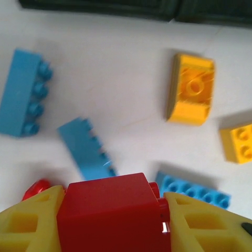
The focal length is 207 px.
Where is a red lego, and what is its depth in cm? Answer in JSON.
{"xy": [111, 210], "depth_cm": 7.2}
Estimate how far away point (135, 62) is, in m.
0.19
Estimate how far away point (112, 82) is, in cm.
18.8
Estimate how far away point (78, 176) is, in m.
0.18
